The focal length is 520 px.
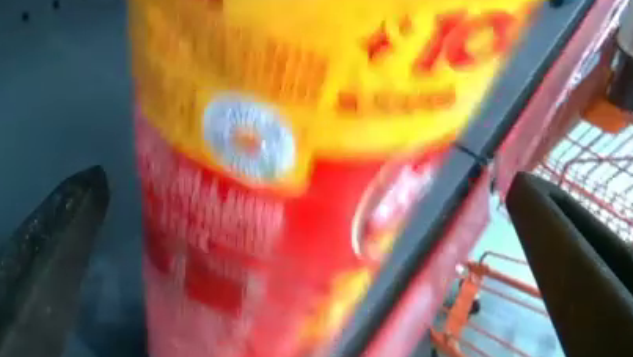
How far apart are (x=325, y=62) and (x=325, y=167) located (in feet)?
0.061

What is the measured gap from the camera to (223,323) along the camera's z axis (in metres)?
0.115

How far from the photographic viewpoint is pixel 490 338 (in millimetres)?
1353

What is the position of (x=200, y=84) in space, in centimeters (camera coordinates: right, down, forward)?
(-1.7, -1.4, 7.4)

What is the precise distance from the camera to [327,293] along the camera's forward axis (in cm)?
10.8

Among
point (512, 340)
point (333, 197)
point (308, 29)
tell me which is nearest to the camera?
point (308, 29)

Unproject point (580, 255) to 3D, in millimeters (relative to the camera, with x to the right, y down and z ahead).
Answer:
(49, 15, 101)

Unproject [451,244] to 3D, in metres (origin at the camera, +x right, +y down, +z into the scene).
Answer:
(0.079, 0.039, 0.310)

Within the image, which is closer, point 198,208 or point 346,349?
point 198,208

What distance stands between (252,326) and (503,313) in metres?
1.452

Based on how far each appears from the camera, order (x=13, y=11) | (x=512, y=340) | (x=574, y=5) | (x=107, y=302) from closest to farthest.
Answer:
(x=107, y=302), (x=13, y=11), (x=574, y=5), (x=512, y=340)

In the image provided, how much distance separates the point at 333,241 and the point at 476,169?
0.914 feet

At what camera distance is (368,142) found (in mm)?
77

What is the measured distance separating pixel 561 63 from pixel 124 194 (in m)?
0.405

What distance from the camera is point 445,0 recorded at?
6.3 cm

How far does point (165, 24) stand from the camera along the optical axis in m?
0.072

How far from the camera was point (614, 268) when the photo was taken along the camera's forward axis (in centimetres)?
9.7

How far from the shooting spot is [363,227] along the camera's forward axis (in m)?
0.094

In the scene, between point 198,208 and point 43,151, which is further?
point 43,151

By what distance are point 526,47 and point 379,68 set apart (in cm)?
44.9

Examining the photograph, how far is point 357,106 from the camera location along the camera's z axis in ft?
0.236

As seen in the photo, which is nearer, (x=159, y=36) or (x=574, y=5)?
(x=159, y=36)

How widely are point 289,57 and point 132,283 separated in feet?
0.633
